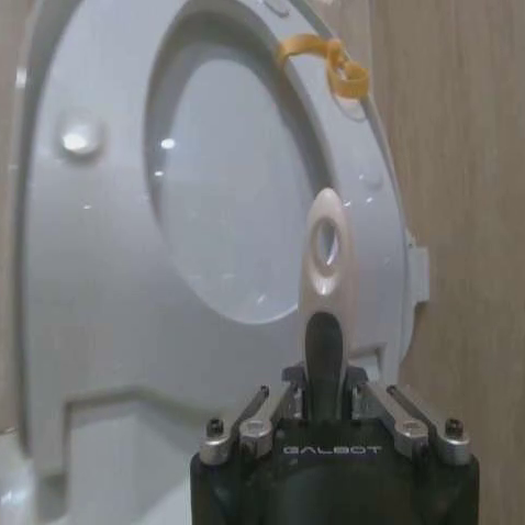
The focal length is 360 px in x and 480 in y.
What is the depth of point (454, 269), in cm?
71.3
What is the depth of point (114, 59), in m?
0.335
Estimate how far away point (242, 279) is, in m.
0.400
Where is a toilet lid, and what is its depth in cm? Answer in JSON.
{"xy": [180, 156], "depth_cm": 39.9}
